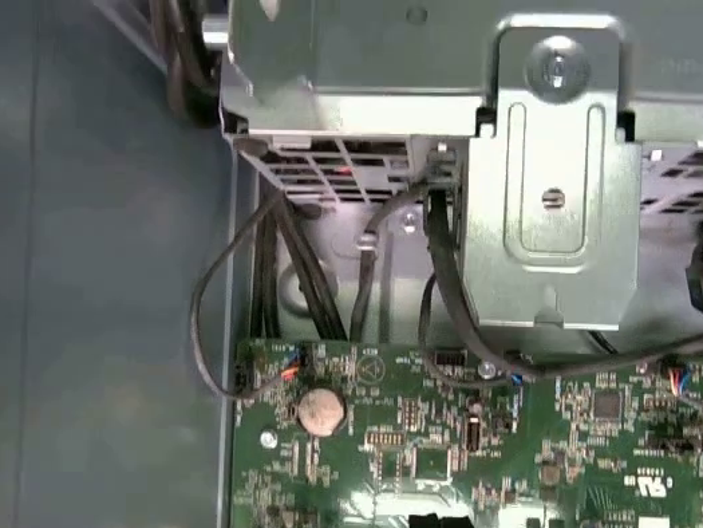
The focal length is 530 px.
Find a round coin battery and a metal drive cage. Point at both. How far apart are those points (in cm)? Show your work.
Round coin battery: pixel (322, 409), depth ~ 22.7 cm
Metal drive cage: pixel (551, 203), depth ~ 14.8 cm
Gap across the image ~ 10.4 cm
Depth gap = 22.7 - 14.8 = 7.9 cm
Distance = sqrt(gap across the image**2 + depth gap**2) = sqrt(10.4**2 + 7.9**2) = 13.1 cm
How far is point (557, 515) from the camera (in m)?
0.228
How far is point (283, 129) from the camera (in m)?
0.154
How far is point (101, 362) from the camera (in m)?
0.144
